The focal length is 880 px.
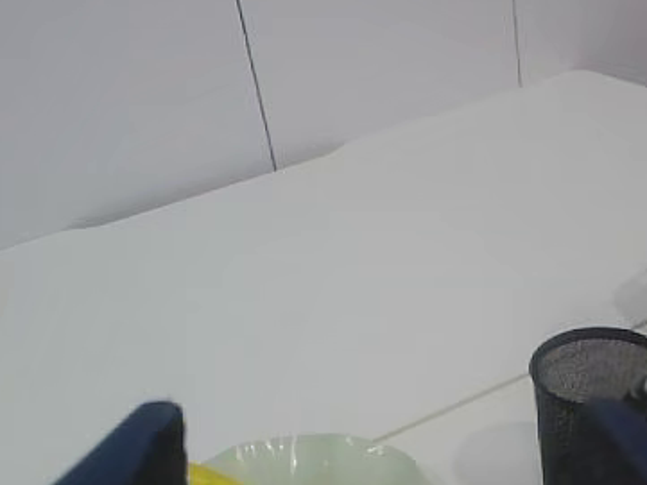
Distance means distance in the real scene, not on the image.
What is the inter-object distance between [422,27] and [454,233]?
14.81 inches

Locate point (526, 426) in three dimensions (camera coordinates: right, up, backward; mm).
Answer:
(145, -132, -629)

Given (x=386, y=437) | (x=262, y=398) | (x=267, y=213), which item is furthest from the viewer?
(x=267, y=213)

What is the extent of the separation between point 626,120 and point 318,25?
403 millimetres

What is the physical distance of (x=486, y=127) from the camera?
114.8 cm

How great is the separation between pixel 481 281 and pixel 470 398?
0.169 m

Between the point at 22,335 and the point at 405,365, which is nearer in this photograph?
the point at 405,365

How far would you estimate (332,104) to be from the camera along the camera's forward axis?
3.795 feet

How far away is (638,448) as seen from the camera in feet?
0.329

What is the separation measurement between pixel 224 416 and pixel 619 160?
55.5 cm

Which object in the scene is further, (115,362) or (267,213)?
(267,213)

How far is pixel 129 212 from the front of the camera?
1112 mm

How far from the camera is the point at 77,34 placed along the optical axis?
3.297ft

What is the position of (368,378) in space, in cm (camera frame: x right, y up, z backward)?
(3.6, -11.0, -71.3)

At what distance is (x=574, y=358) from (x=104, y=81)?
27.42 inches

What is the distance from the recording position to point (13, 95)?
3.301 ft

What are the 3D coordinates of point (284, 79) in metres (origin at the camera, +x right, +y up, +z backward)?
(-0.050, 0.207, -1.116)

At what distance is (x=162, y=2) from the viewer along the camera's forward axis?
102.4 centimetres

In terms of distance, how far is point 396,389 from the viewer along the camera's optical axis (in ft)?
2.273

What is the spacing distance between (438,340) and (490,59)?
0.605m

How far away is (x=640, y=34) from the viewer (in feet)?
4.282

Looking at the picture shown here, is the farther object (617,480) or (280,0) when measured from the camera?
(280,0)

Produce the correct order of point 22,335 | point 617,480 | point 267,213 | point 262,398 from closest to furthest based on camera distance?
1. point 617,480
2. point 262,398
3. point 22,335
4. point 267,213
